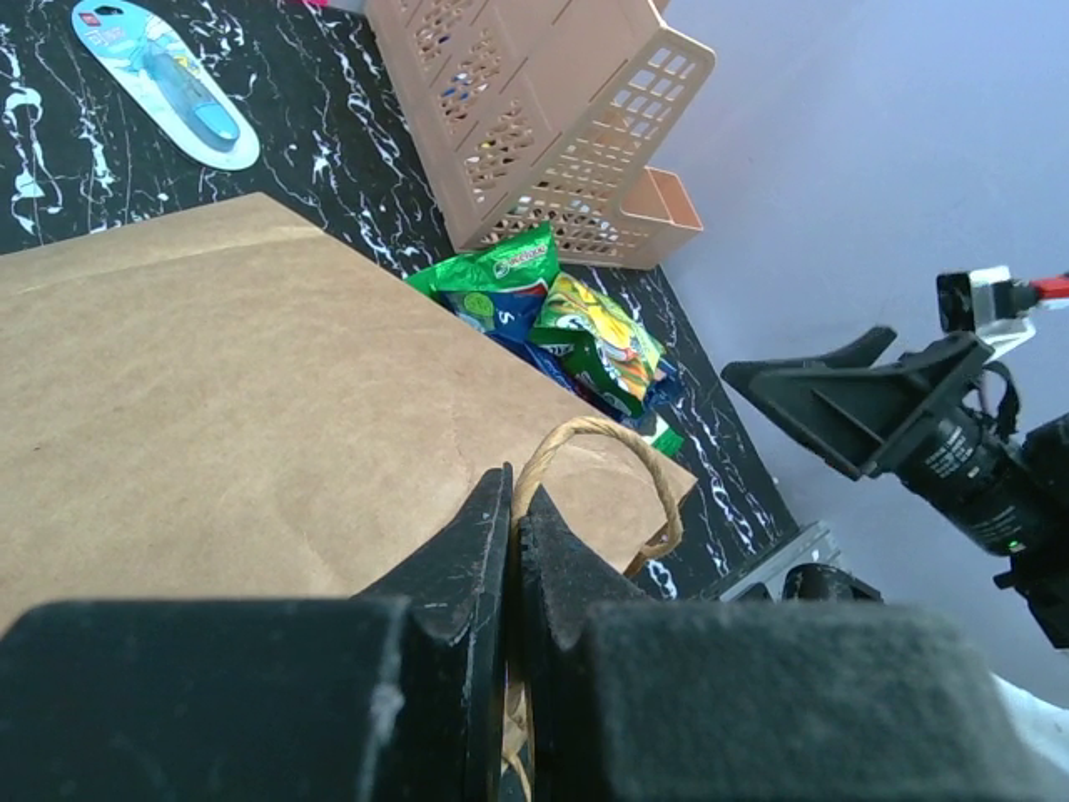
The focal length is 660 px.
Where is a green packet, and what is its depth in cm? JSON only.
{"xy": [607, 351], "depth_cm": 59.9}
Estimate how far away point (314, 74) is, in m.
0.621
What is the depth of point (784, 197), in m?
0.786
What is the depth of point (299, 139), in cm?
57.3
